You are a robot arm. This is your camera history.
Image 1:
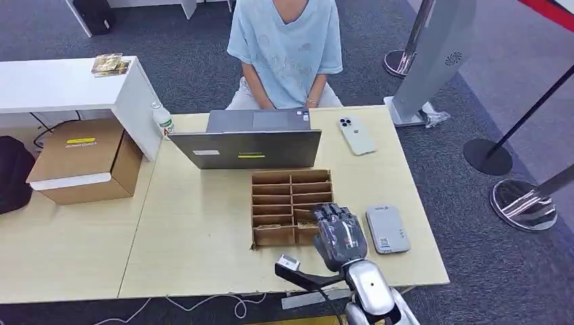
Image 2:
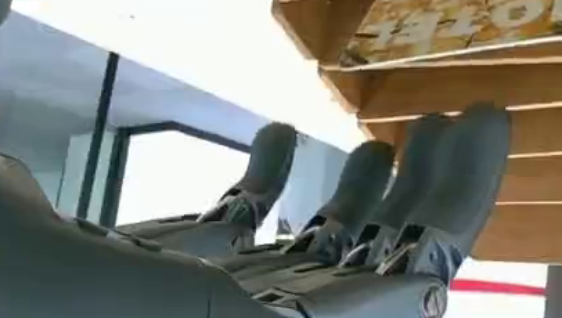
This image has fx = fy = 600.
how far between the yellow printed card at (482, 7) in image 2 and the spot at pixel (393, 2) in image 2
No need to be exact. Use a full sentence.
A straight line from the yellow printed card at (482, 7) in image 2 to the spot at pixel (393, 2) in image 2 would be 1 in long.
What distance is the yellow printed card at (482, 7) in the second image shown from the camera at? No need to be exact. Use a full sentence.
The z-distance from the camera to the yellow printed card at (482, 7) in the second image shown is 4 in.
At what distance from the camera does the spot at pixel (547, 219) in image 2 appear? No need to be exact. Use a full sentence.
The camera is separated from the spot at pixel (547, 219) in image 2 by 9 in.
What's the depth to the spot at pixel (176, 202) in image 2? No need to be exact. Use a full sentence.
The spot at pixel (176, 202) in image 2 is at a depth of 128 in.
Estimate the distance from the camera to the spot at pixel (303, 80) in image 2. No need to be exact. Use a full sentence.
The spot at pixel (303, 80) in image 2 has a depth from the camera of 18 in.
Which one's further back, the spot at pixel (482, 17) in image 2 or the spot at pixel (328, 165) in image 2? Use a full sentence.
Of the two, the spot at pixel (482, 17) in image 2 and the spot at pixel (328, 165) in image 2, the farther is the spot at pixel (328, 165) in image 2.
